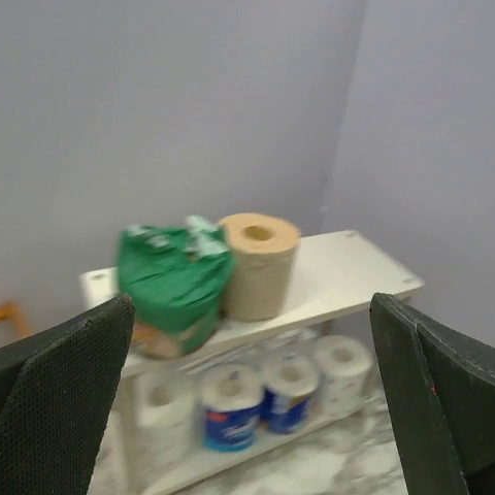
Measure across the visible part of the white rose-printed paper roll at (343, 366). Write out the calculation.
Real size: about 14.4 cm
Opposite edges: (343, 336), (343, 415)
Size in the image = 415 - 336 = 79 px
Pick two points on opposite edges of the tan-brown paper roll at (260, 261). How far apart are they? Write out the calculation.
Real size: about 14.6 cm
Opposite edges: (259, 213), (263, 319)
Size in the image = sqrt((263 - 259)^2 + (319 - 213)^2) = 106 px
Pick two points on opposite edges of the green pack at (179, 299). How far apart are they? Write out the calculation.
Real size: about 14.0 cm
Opposite edges: (168, 228), (188, 352)
Size in the image = sqrt((188 - 168)^2 + (352 - 228)^2) = 126 px
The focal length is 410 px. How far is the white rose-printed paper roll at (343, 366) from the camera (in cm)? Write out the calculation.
Distance = focal length * real size / size in the image = 410 * 14.4 / 79 = 74.7 cm
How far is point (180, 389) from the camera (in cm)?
63.5
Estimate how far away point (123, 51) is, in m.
0.532
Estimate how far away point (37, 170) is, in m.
0.526
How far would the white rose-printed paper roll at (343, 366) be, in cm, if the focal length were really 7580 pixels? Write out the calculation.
Distance = focal length * real size / size in the image = 7580 * 14.4 / 79 = 1381.7 cm
